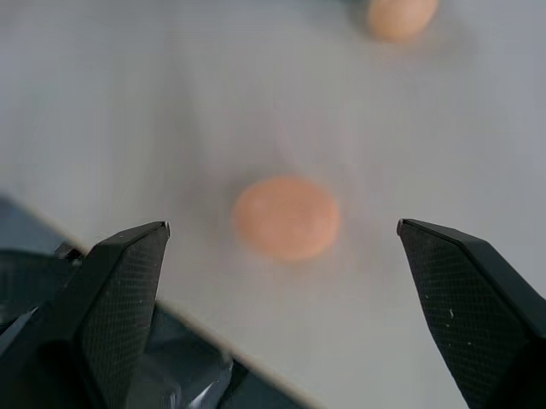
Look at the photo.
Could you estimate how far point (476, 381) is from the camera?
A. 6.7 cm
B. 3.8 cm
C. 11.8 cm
A. 6.7 cm
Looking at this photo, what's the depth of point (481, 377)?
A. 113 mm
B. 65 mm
B. 65 mm
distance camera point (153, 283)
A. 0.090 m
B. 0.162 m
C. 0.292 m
A. 0.090 m
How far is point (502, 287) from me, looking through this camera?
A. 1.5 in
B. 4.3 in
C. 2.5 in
C. 2.5 in
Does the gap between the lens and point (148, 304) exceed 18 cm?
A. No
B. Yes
A. No
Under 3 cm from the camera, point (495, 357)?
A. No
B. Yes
A. No
